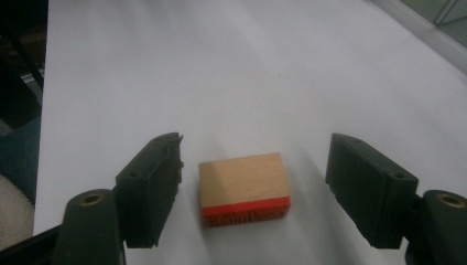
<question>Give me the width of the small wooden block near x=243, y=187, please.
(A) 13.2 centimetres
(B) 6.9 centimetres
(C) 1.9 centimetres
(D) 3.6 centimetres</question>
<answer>D</answer>
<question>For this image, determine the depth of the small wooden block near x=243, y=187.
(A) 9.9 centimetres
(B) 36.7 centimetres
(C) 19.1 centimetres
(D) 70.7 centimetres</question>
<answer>A</answer>
